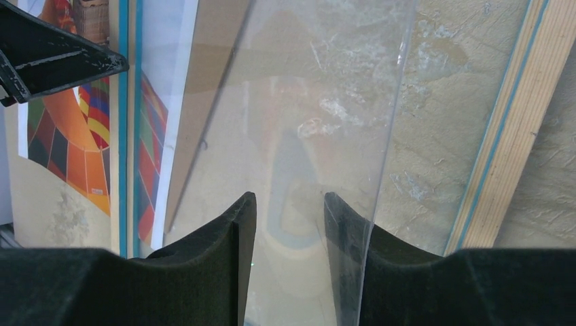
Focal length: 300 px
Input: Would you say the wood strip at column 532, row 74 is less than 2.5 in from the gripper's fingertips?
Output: nope
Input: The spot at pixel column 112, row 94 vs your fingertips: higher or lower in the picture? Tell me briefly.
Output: The spot at pixel column 112, row 94 is higher in the picture.
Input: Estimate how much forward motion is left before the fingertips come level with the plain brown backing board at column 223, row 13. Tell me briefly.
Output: I'd say 6 in.
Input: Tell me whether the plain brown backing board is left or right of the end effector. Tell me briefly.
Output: I'm going with left.
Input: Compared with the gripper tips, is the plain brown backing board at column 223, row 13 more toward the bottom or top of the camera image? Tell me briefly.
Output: The plain brown backing board at column 223, row 13 is nearer the top of the camera image than the gripper tips.
